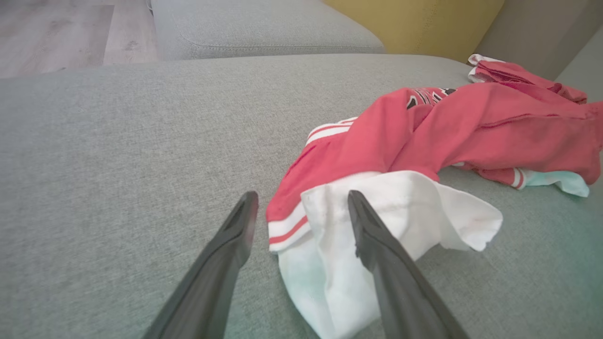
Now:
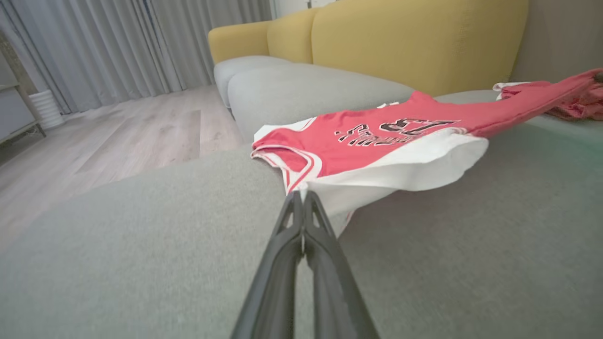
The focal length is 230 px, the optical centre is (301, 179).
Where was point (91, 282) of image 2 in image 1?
out of view
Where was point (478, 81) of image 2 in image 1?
[444, 47]
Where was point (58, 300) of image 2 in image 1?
out of view
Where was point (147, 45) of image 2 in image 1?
out of view
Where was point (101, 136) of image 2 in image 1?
out of view
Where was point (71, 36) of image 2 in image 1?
out of view
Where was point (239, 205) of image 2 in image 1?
[55, 180]
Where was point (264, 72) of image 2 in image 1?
out of view
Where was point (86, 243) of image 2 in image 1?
out of view
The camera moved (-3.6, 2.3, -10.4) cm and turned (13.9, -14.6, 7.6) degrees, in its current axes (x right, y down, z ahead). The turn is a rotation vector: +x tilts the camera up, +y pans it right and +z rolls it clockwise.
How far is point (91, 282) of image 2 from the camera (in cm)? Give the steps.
Same point in image 1: out of view, so can't triangulate
Estimated depth ≈ 19.6 cm
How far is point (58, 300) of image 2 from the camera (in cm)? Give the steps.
Same point in image 1: out of view, so can't triangulate
Estimated depth ≈ 18.5 cm
